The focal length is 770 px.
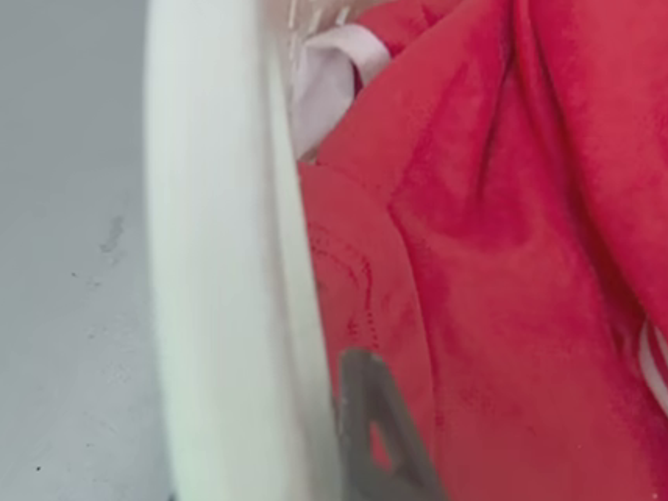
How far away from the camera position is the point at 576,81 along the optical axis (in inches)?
8.36

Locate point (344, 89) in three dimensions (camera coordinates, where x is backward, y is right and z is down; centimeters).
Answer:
(-22.2, 0.3, -4.5)

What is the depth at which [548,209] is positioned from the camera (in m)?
0.23

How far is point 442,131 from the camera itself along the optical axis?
22.5 centimetres

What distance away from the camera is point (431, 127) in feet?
0.73

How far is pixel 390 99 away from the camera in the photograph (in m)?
0.22

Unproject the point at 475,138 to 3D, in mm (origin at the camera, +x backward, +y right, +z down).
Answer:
(-226, 41, -32)

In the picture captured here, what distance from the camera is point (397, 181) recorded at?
0.22m

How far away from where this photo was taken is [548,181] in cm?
22.7

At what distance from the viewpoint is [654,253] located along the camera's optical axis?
0.21 meters

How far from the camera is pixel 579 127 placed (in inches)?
8.43
